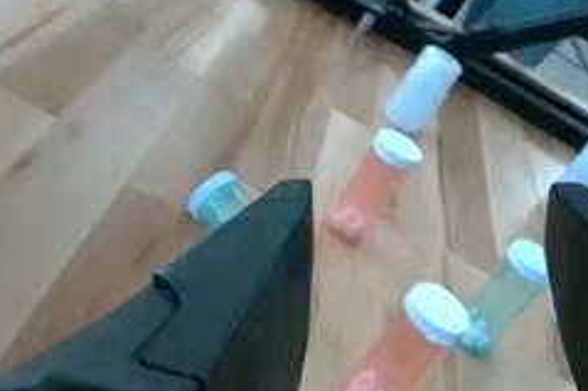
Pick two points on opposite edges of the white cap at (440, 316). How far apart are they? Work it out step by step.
Real span ~ 2.5 cm
Edges: (412, 288), (459, 335)
Span in pixels = sqrt((459 - 412)**2 + (335 - 288)**2) = 66 px
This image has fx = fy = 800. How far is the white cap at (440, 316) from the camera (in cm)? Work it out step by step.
Distance from the camera = focal length * real span / span in pixels = 800 * 2.5 / 66 = 30.3 cm
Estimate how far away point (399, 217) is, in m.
0.490
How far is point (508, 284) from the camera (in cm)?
39.7
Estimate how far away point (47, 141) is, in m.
0.369
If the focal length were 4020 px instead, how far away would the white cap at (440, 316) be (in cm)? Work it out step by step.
Distance from the camera = focal length * real span / span in pixels = 4020 * 2.5 / 66 = 152.3 cm
